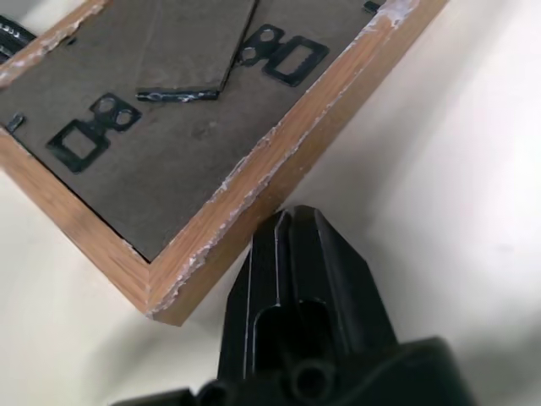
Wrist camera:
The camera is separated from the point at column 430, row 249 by four inches.
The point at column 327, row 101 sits four inches from the camera.
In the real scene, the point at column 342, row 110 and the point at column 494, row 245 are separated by two inches, point to point.
